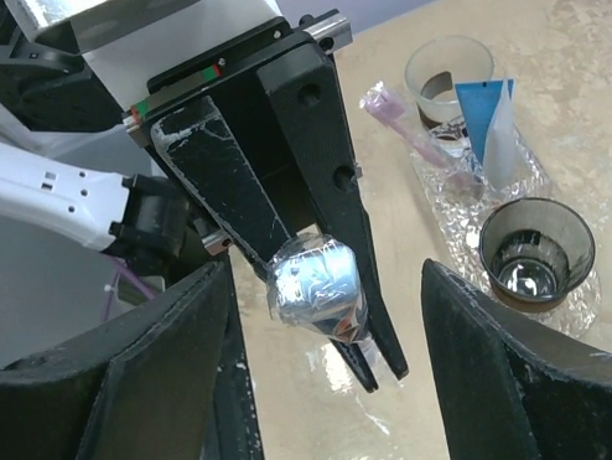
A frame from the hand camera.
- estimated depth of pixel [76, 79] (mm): 229
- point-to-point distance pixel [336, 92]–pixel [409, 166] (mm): 419
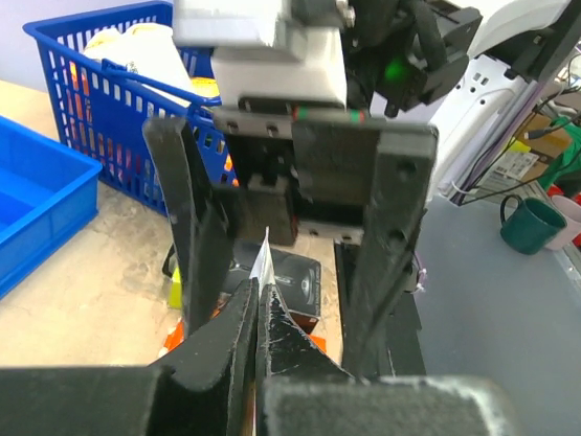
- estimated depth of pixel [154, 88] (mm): 463
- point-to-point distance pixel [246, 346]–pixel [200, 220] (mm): 122
